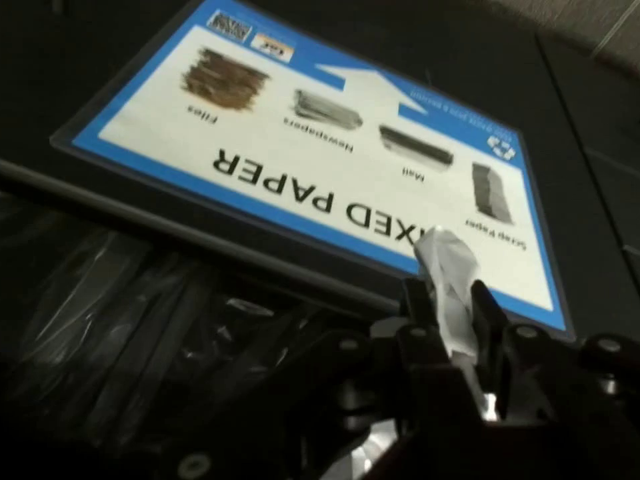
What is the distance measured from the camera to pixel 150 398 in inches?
21.27

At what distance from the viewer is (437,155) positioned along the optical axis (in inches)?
13.75

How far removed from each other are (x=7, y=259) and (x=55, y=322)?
12.5 cm

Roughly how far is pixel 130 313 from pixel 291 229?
0.371 meters

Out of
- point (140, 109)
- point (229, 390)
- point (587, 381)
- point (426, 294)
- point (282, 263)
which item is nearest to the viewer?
point (587, 381)

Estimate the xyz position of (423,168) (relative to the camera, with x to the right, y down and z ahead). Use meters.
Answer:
(0.071, -0.049, 0.331)

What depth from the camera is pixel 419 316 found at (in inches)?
5.46

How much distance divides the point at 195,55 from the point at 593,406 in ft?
1.003

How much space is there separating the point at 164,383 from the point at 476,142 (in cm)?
41.6

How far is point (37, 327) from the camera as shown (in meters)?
0.416

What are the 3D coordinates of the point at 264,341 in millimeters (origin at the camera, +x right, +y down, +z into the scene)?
(-69, 128, 619)

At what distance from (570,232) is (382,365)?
0.934 ft

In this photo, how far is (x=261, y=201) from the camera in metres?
0.256

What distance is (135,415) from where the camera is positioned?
527 millimetres

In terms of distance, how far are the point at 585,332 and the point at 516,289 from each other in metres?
0.048

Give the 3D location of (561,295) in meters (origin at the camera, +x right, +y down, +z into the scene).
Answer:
(0.150, 0.035, 0.294)

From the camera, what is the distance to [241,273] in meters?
0.243

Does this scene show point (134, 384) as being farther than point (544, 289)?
Yes

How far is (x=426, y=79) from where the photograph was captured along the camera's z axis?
0.429 meters

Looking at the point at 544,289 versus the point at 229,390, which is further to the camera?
the point at 229,390

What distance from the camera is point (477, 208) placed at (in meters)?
0.322

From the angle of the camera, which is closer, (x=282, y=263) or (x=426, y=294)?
(x=426, y=294)

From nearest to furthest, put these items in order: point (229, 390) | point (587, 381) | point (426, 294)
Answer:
point (587, 381)
point (426, 294)
point (229, 390)
